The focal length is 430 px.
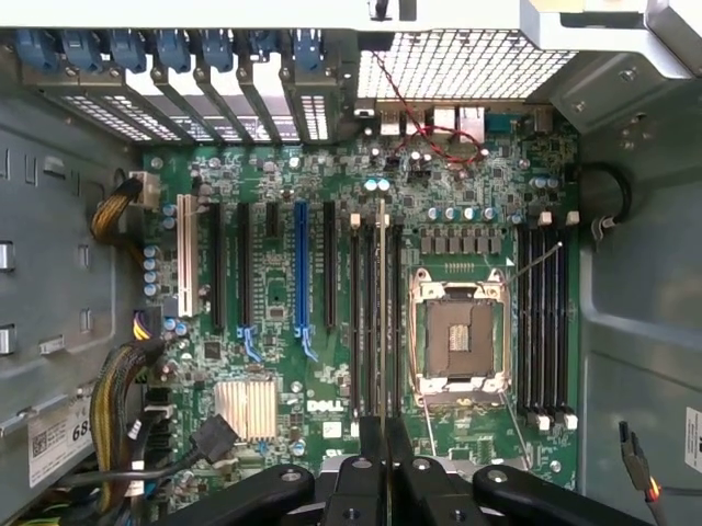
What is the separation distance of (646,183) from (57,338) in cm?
34.8

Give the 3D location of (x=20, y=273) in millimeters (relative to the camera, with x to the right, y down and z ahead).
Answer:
(-158, 3, 205)

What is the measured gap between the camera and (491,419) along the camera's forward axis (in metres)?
0.327

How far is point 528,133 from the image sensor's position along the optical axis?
30.8 cm

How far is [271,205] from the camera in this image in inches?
12.28

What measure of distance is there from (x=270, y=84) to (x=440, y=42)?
0.086 m

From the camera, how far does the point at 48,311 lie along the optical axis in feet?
0.738

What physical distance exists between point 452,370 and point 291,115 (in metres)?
0.212

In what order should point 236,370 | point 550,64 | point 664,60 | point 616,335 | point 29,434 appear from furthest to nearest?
point 236,370 → point 616,335 → point 550,64 → point 29,434 → point 664,60

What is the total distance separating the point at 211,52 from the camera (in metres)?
0.194

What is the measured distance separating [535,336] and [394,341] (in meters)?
0.107

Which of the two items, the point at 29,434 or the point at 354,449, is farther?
the point at 354,449

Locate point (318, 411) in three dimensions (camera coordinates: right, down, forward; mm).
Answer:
(-24, 108, 324)

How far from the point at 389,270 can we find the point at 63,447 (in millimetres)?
230

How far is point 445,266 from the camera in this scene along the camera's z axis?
0.324 meters

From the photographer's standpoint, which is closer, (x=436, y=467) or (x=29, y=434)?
(x=436, y=467)

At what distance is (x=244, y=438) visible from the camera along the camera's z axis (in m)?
0.315

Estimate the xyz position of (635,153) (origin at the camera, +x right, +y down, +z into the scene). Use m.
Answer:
(0.175, -0.070, 0.261)

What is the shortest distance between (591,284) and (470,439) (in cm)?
14.8

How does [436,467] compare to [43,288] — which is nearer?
[436,467]

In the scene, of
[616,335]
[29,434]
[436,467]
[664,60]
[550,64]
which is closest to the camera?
[436,467]

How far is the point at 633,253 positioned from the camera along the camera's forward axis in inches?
10.69

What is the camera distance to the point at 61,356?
0.235 m
